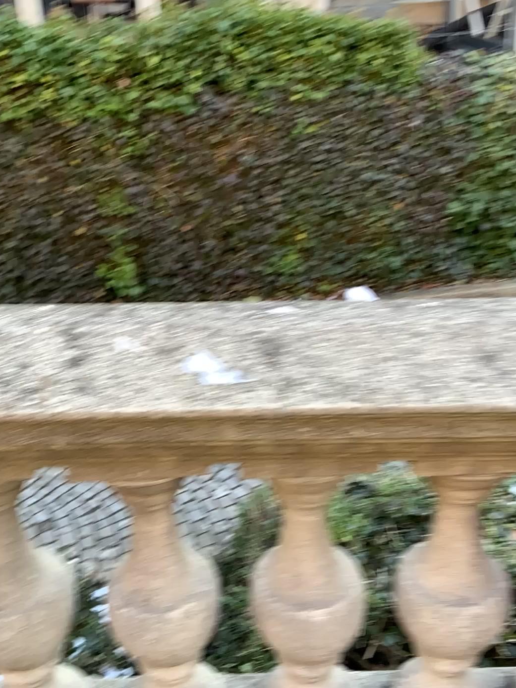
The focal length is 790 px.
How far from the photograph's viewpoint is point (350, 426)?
1.03m

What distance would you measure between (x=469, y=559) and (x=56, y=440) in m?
0.76

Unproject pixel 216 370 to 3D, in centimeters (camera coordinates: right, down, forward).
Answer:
(-6, 4, 106)

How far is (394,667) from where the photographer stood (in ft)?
6.38

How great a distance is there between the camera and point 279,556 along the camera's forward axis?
4.41ft

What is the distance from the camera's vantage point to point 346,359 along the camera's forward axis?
3.59 feet

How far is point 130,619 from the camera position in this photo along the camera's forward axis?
4.39 feet

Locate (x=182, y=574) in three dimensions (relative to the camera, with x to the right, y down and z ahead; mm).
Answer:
(-129, 395, 1353)

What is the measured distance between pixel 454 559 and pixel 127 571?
1.83 feet

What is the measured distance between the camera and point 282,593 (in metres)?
1.36

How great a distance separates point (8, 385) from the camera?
3.39 feet

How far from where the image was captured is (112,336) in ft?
3.72

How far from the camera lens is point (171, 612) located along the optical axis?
52.8 inches

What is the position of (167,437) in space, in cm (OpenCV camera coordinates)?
(-12, 12, 104)

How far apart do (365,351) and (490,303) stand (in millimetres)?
274

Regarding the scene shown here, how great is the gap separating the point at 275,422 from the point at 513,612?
2.42 ft
